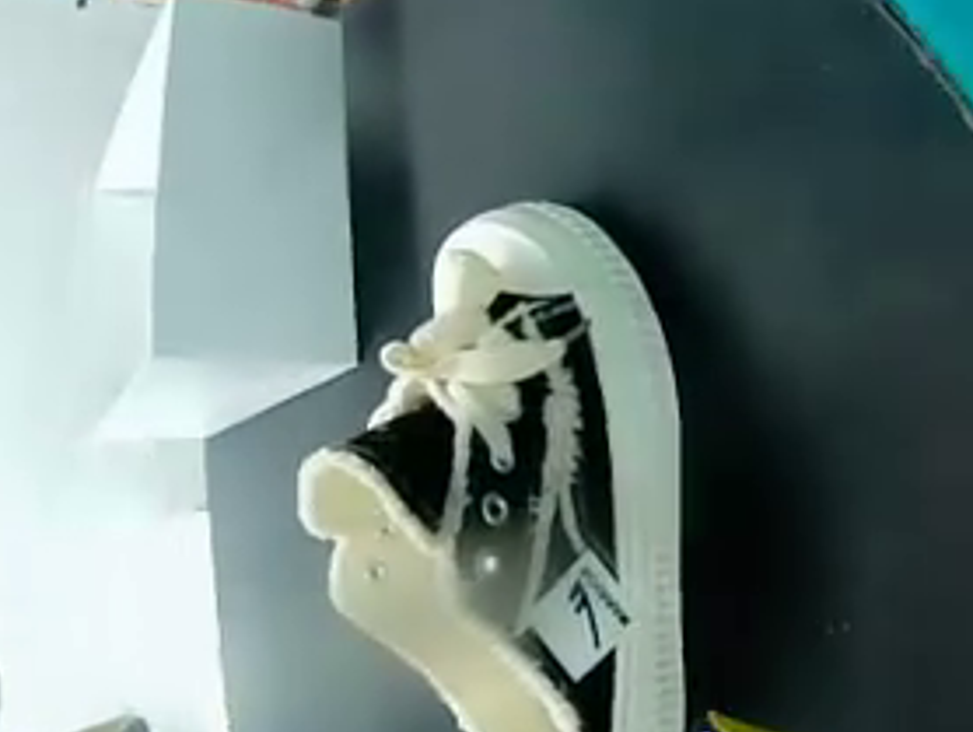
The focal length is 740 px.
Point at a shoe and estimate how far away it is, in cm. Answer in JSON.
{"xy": [530, 534], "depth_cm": 24.5}
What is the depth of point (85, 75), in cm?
153.2
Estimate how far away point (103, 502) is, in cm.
150.6
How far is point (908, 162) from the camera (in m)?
0.181
